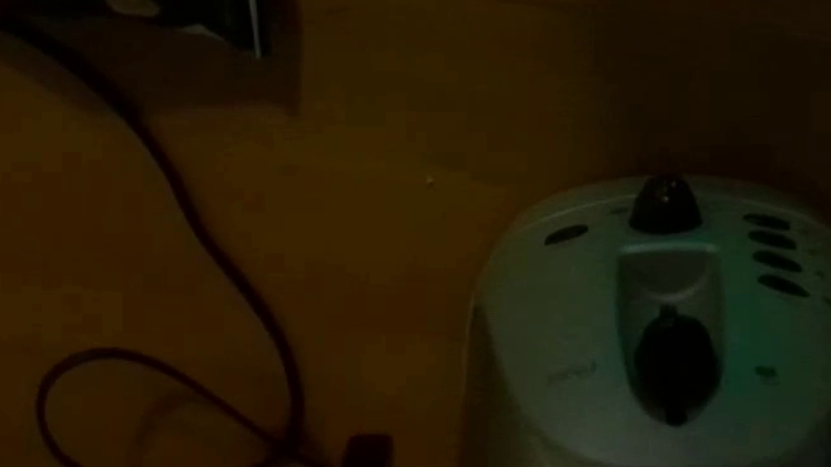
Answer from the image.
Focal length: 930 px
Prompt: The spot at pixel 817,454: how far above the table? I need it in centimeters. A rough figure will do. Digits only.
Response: 16

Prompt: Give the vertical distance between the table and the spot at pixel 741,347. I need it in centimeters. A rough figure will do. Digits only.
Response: 14

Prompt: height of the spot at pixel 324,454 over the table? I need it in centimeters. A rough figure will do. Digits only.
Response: 0

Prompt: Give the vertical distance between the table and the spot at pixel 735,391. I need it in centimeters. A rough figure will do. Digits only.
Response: 15

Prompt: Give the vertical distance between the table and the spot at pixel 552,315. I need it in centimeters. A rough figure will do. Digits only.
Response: 12

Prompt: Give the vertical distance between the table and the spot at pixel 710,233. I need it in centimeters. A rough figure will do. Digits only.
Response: 8

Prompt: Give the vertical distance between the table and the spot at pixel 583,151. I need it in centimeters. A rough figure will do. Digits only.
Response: 0

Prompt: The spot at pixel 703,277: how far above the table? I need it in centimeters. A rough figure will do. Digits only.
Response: 10

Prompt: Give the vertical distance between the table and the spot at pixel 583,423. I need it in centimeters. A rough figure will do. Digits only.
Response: 16

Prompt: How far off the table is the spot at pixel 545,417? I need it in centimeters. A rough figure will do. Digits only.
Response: 16

